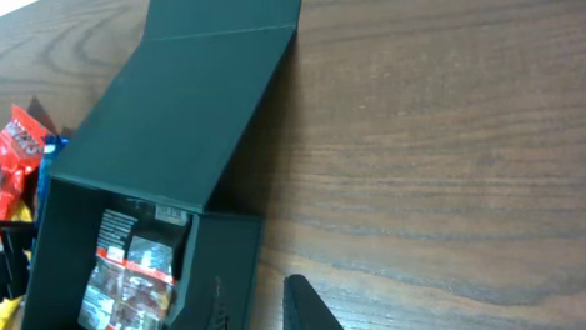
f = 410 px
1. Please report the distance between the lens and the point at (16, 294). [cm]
35.8 cm.
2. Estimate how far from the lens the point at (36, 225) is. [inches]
16.1 in.
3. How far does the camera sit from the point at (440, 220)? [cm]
27.6 cm.
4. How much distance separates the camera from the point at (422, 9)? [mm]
301 mm.
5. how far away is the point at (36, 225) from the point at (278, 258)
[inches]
10.9 in.
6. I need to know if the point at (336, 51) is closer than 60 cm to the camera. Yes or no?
Yes.
